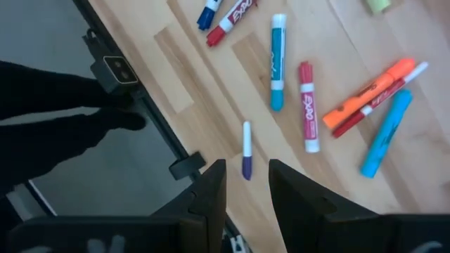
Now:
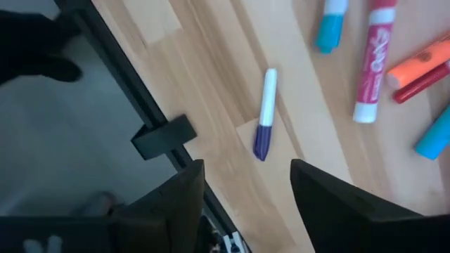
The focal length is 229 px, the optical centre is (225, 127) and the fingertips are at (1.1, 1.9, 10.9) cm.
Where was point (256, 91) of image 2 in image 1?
[240, 135]
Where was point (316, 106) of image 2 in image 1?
[280, 143]
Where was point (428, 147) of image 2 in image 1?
[366, 167]
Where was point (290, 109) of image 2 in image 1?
[263, 146]
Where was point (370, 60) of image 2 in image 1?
[305, 113]
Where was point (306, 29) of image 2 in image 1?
[265, 97]
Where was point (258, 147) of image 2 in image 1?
[244, 171]
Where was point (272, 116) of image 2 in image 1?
[250, 150]
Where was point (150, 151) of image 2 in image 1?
[179, 174]
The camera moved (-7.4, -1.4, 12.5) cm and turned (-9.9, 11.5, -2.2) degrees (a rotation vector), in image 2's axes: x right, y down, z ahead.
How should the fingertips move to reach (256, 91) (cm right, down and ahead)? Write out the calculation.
Match in image 1: (240, 135)
Lens distortion: small
Corrected for the turn = (240, 135) rotated by (9.9, -11.5, 2.2) degrees = (194, 95)
Parallax in x = 194 - 256 = -62 px
Pixels from centre = 194 - 225 = -31 px
Depth = (focal length * move right - pixels from centre * move ahead) / parallax = (229 * (-7.4) - (-31) * 12.5) / (-62) = (-1694.6 - (-387.5)) / (-62) = -1307.1 / (-62) = 21.1 cm
Right of the camera = (x - centre x) * depth / focal length = (256 - 225) * 21.1 / 229 = 2.9 cm
Down from the camera = (y - centre y) * depth / focal length = (91 - 127) * 21.1 / 229 = -3.3 cm
Offset = (right, down, depth) - fingertips = (2.9, -3.3, 21.1) - (1.1, 1.9, 10.9) = (1.8, -5.2, 10.2) cm
Is that point where the fingertips would close? no
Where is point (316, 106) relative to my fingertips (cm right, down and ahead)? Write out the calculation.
Match in image 1: (280, 143)
Lens distortion: small
Corrected for the turn = (280, 143) rotated by (9.9, -11.5, 2.2) degrees = (233, 104)
Parallax in x = 233 - 316 = -83 px
Pixels from centre = 233 - 225 = 8 px
Depth = (focal length * move right - pixels from centre * move ahead) / parallax = (229 * (-7.4) - 8 * 12.5) / (-83) = (-1694.6 - 100) / (-83) = -1794.6 / (-83) = 21.6 cm
Right of the camera = (x - centre x) * depth / focal length = (316 - 225) * 21.6 / 229 = 8.6 cm
Down from the camera = (y - centre y) * depth / focal length = (106 - 127) * 21.6 / 229 = -2.0 cm
Offset = (right, down, depth) - fingertips = (8.6, -2.0, 21.6) - (1.1, 1.9, 10.9) = (7.5, -3.9, 10.7) cm
Is that point where the fingertips would close? no
